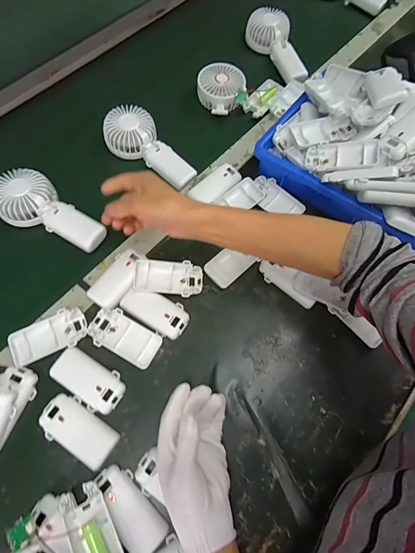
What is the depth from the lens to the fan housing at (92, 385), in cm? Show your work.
Opposite edges: (60, 356), (119, 402)
True size parallel to the image plane ≈ 9.4 cm
Size in pixels = √((119 - 60)² + (402 - 356)²) = 75 px
Focal length ≈ 320 px
Depth = focal length × true size / size in pixels = 320 × 9.4 / 75 = 40.1 cm
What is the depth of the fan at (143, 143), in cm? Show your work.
Opposite edges: (113, 108), (180, 190)
True size parallel to the image plane ≈ 17.9 cm
Size in pixels = √((180 - 113)² + (190 - 108)²) = 106 px
Depth = focal length × true size / size in pixels = 320 × 17.9 / 106 = 54.0 cm
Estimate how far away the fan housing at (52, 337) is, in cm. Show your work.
Opposite edges: (10, 351), (86, 319)
True size parallel to the image plane ≈ 10.8 cm
Size in pixels = √((86 - 10)² + (351 - 319)²) = 82 px
Depth = focal length × true size / size in pixels = 320 × 10.8 / 82 = 42.1 cm
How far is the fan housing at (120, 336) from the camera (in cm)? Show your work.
Opposite edges: (93, 318), (153, 358)
True size parallel to the image plane ≈ 9.4 cm
Size in pixels = √((153 - 93)² + (358 - 318)²) = 72 px
Depth = focal length × true size / size in pixels = 320 × 9.4 / 72 = 41.8 cm
